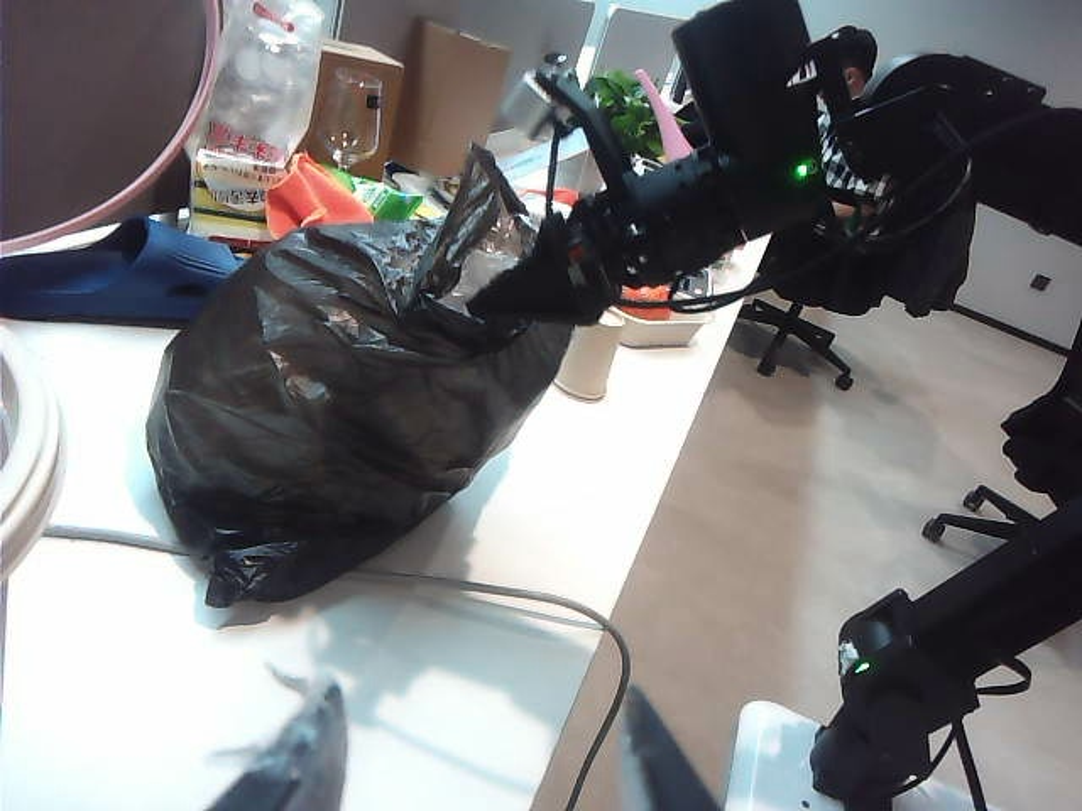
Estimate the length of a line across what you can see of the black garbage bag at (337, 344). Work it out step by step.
Physical size ≈ 22.9 cm
Edges: (287, 236), (419, 522)
Size in the image = sqrt((419 - 287)^2 + (522 - 236)^2) = 315 px
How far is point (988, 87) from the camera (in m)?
0.34
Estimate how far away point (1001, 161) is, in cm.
35.2
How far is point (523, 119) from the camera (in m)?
0.41
